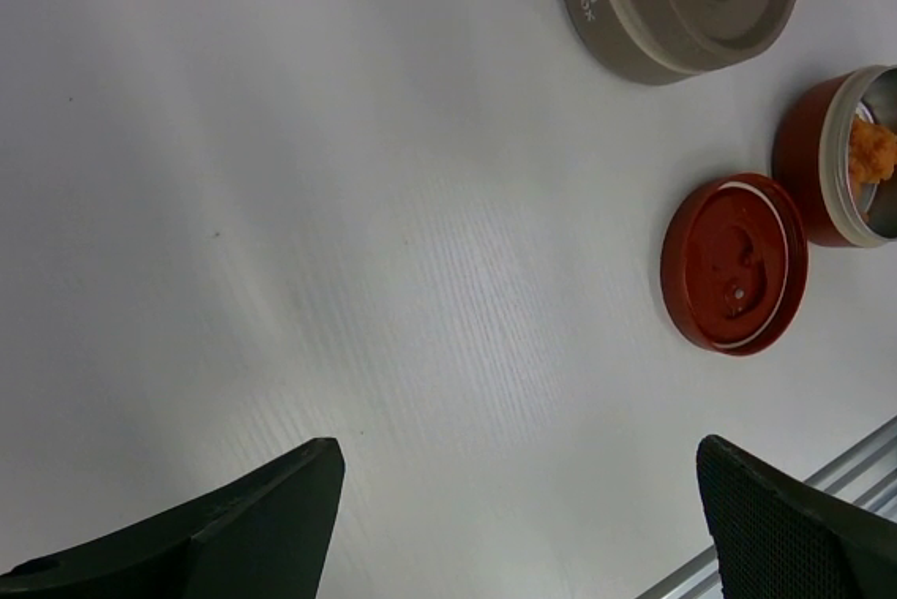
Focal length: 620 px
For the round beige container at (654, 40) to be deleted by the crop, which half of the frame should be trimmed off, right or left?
Right

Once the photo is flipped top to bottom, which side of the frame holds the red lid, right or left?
Right

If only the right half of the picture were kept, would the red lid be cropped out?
No

